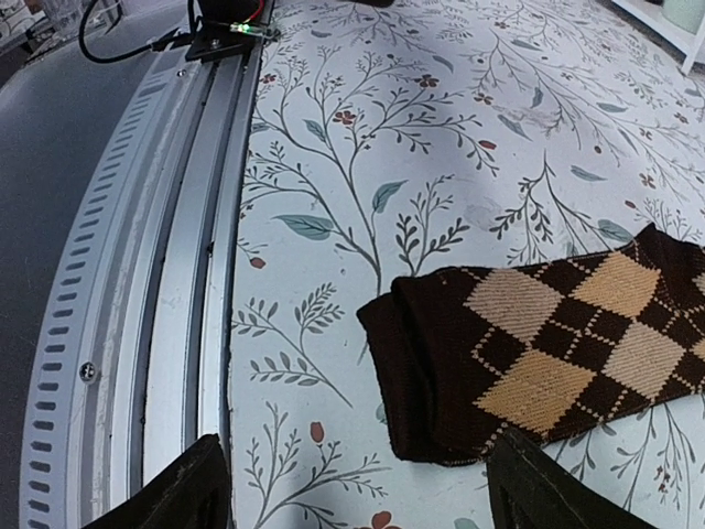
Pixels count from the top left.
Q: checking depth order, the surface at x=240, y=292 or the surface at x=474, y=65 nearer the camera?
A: surface at x=240, y=292
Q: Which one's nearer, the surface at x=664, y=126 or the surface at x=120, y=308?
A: surface at x=120, y=308
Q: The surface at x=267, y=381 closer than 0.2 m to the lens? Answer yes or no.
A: Yes.
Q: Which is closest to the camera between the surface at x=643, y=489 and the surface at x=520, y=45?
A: surface at x=643, y=489
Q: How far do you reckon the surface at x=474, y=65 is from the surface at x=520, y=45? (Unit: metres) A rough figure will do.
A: 0.08
